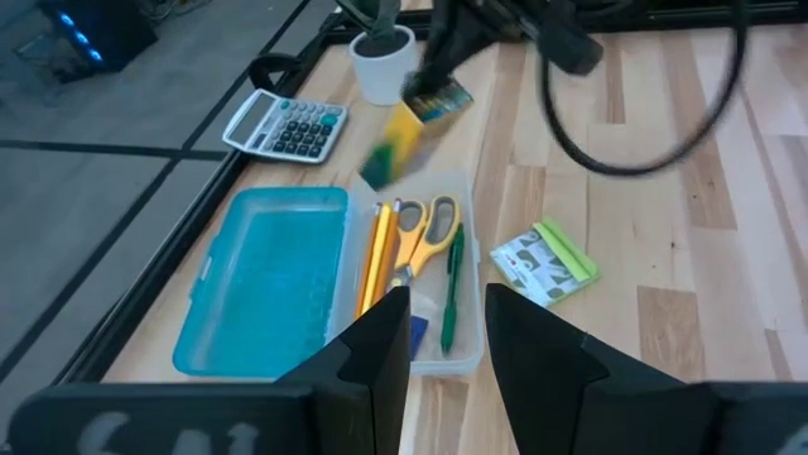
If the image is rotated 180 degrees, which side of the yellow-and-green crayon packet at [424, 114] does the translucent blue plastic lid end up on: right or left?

right

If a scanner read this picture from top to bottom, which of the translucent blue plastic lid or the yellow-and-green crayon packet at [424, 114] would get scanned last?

the translucent blue plastic lid

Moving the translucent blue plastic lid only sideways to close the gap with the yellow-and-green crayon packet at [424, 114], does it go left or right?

right

